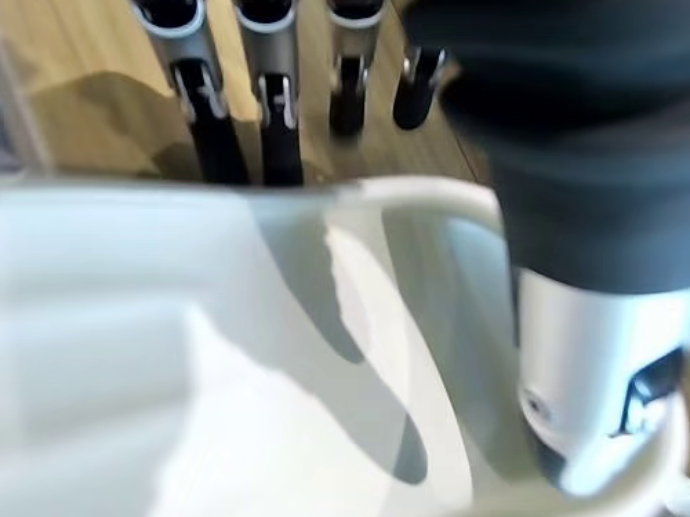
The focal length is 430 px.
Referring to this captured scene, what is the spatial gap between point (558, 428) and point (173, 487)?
111 mm

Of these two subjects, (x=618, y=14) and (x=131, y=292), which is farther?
(x=131, y=292)

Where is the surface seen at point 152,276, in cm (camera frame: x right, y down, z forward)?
(-6.1, 0.6, 13.4)

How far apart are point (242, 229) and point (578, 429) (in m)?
0.109

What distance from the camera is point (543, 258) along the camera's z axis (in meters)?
0.073

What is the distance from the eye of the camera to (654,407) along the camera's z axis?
86 mm

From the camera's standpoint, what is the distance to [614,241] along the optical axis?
64mm

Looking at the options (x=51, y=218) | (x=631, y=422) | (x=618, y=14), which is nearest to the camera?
(x=618, y=14)

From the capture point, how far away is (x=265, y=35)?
11.5 cm

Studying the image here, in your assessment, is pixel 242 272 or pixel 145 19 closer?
pixel 145 19

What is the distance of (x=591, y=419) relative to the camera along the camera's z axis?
0.088m

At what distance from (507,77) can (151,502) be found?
5.65 inches

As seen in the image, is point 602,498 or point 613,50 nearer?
point 613,50

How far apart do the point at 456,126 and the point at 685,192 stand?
31mm

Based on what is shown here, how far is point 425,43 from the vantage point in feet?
0.205

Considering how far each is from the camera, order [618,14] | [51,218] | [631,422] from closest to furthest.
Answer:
1. [618,14]
2. [631,422]
3. [51,218]

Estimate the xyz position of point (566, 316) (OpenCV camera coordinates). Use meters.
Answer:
(0.038, 0.010, 0.077)

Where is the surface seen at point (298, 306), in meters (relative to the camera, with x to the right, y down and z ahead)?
(-0.016, 0.017, 0.149)

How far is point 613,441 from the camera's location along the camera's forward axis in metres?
0.092

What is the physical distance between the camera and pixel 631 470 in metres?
0.149

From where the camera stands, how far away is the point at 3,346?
0.115 meters

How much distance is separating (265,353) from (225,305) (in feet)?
0.072

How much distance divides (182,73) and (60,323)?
0.079 metres
